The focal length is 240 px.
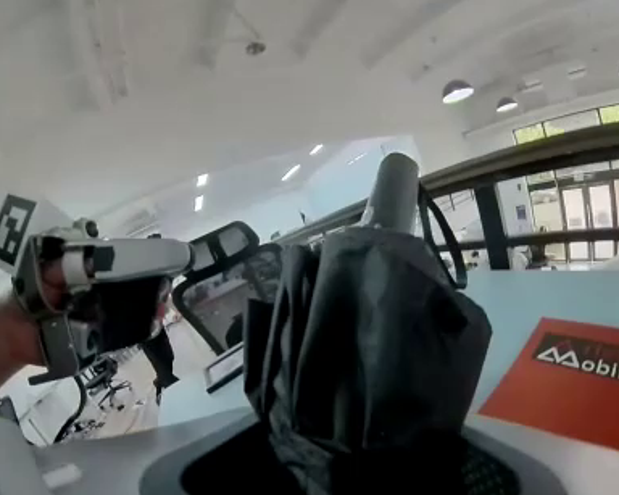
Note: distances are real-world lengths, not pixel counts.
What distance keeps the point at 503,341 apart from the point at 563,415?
0.583 ft

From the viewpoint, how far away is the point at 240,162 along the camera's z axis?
3169mm

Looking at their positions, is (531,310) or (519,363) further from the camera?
(531,310)

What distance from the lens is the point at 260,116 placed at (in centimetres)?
331.2

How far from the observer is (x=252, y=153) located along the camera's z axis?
325.0cm

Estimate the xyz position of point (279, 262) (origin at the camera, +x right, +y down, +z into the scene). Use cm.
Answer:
(-14.0, 6.5, 113.7)

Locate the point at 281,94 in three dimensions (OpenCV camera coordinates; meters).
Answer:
(-0.470, -2.288, 3.460)

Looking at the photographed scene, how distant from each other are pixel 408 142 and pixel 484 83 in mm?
2252

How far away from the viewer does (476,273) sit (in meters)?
0.512

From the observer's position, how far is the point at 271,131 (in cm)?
339.1

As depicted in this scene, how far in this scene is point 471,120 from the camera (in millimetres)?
5138

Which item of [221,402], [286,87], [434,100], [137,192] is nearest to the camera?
[221,402]

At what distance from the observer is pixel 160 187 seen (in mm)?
2680

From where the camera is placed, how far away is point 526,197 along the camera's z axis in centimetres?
486.3

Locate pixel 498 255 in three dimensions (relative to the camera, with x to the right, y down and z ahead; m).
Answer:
(0.512, 0.005, 0.542)

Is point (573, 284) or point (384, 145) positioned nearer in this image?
point (573, 284)

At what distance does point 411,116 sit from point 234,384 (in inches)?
226.15

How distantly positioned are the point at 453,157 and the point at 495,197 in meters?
6.233

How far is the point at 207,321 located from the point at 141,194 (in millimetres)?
2389

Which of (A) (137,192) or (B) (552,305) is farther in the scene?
(A) (137,192)

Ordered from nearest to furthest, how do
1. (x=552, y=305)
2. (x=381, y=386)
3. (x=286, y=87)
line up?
(x=381, y=386) → (x=552, y=305) → (x=286, y=87)

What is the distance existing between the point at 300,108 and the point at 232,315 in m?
3.544

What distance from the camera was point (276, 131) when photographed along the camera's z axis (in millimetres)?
3429
